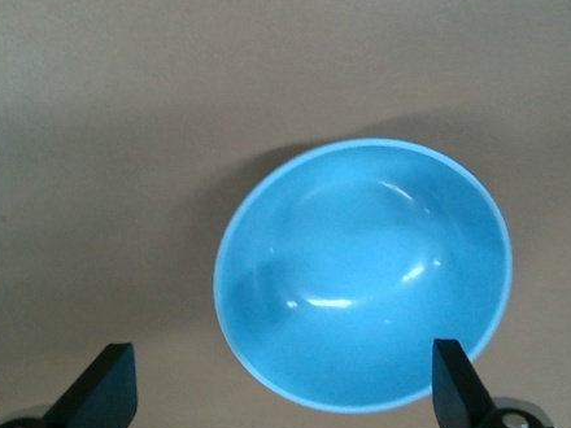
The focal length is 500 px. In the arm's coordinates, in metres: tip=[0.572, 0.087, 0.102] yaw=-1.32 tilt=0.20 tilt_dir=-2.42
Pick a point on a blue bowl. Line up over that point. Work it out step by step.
Blue bowl: at (367, 252)
Going straight down, the gripper lands at: (280, 236)
Gap right in the picture ≈ 0.046 m
Gap up in the picture ≈ -0.013 m
Picture right, in the arm's axes = (cos(yaw), sin(yaw)) = (cos(-1.32), sin(-1.32)) = (0.248, -0.969)
Picture up, in the arm's axes = (-sin(yaw), cos(yaw)) = (0.969, 0.248)
Move = gap right × picture right + gap up × picture up = 0.046 × (0.248, -0.969) + (-0.013) × (0.969, 0.248) = (-0.001, -0.048) m
New position = tip + move = (0.572, 0.087) + (-0.001, -0.048) = (0.571, 0.039) m
Length of the move = √((-0.001)² + (-0.048)²) = 0.048 m
Already lined up (within 0.02 m)? 0.048 ≥ 0.02, so no
